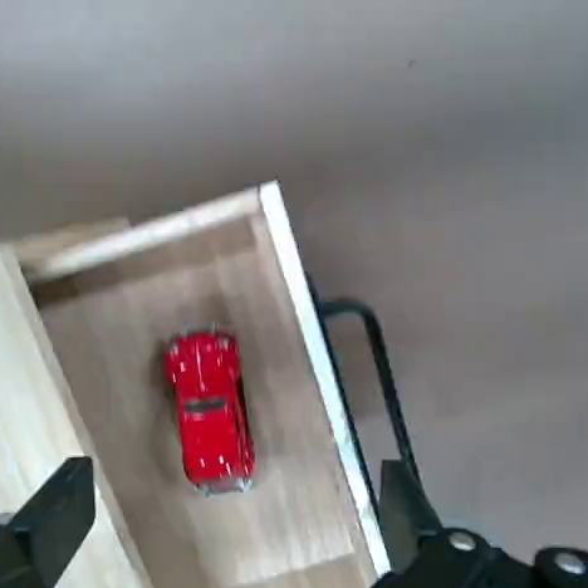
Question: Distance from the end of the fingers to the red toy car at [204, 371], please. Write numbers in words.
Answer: Fourteen centimetres.

